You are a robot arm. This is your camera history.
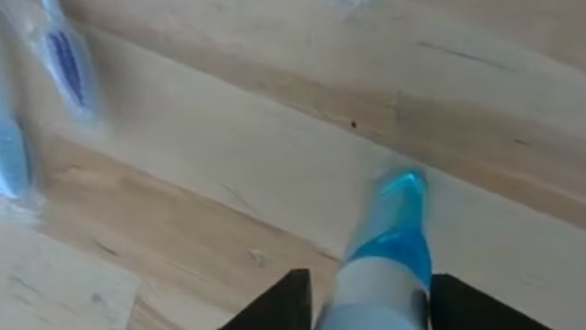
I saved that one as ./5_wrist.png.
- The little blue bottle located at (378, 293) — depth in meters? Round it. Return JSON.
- {"estimate_m": 0.10}
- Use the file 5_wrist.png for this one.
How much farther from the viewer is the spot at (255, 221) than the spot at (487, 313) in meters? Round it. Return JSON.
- {"estimate_m": 0.12}
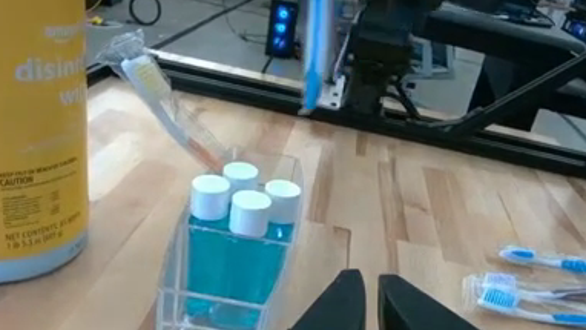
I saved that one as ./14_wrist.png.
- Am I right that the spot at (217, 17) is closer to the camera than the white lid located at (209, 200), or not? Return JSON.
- {"estimate": false}
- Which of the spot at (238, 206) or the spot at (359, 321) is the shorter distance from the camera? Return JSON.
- {"estimate": "spot at (359, 321)"}
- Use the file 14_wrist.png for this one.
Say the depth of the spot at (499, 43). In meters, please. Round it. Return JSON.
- {"estimate_m": 1.02}
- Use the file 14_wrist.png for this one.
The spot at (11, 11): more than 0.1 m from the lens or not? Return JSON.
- {"estimate": true}
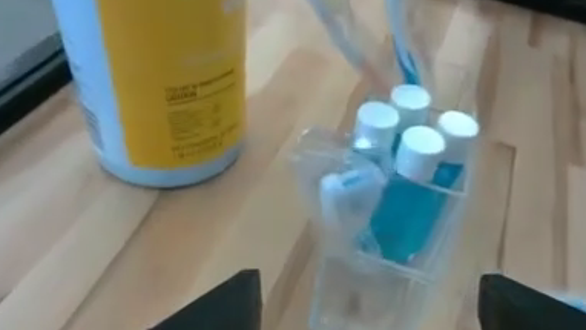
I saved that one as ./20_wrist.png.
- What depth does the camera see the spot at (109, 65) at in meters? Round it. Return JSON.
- {"estimate_m": 0.28}
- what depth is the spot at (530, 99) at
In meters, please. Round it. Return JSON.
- {"estimate_m": 0.47}
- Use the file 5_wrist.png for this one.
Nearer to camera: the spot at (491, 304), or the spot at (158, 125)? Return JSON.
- {"estimate": "spot at (491, 304)"}
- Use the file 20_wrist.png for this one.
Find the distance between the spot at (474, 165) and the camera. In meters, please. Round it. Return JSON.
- {"estimate_m": 0.39}
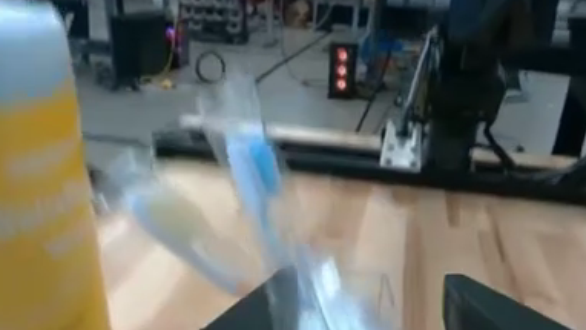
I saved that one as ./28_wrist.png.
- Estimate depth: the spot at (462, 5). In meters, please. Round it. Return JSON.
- {"estimate_m": 0.36}
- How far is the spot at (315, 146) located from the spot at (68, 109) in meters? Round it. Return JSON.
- {"estimate_m": 0.50}
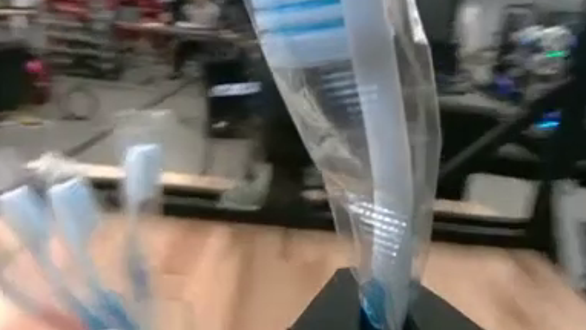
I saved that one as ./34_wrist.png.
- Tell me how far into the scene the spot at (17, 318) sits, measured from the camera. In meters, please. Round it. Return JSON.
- {"estimate_m": 0.44}
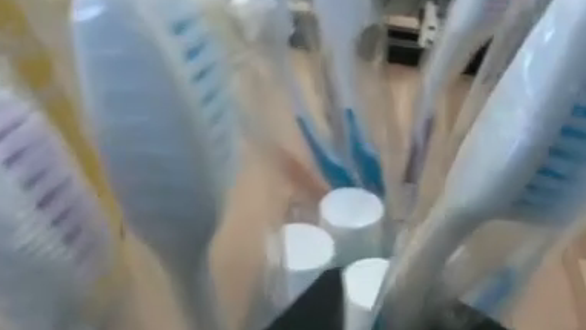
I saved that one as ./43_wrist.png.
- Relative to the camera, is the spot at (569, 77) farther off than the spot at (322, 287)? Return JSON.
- {"estimate": false}
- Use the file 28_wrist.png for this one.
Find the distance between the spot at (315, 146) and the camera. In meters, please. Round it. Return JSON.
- {"estimate_m": 0.67}
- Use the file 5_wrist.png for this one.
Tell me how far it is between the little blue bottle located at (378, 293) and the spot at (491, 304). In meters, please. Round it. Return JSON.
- {"estimate_m": 0.02}
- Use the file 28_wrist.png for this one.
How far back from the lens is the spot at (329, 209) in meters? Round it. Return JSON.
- {"estimate_m": 0.55}
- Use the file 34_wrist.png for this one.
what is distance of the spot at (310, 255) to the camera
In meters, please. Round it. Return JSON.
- {"estimate_m": 0.61}
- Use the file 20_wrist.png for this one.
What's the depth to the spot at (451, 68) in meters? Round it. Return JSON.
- {"estimate_m": 0.50}
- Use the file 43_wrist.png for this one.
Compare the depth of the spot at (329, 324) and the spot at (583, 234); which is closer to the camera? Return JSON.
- {"estimate": "spot at (329, 324)"}
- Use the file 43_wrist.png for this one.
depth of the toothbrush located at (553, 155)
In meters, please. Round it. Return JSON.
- {"estimate_m": 0.07}
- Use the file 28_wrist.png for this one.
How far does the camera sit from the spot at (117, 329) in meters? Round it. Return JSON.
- {"estimate_m": 0.35}
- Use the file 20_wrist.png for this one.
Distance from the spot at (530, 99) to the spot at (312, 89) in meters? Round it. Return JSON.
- {"estimate_m": 0.21}
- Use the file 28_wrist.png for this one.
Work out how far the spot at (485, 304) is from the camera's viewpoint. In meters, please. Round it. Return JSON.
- {"estimate_m": 0.08}
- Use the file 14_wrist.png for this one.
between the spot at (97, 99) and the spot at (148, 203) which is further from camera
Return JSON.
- {"estimate": "spot at (97, 99)"}
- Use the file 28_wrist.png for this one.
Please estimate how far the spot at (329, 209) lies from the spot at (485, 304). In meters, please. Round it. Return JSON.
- {"estimate_m": 0.47}
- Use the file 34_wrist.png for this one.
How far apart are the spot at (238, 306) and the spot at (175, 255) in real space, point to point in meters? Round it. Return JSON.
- {"estimate_m": 0.12}
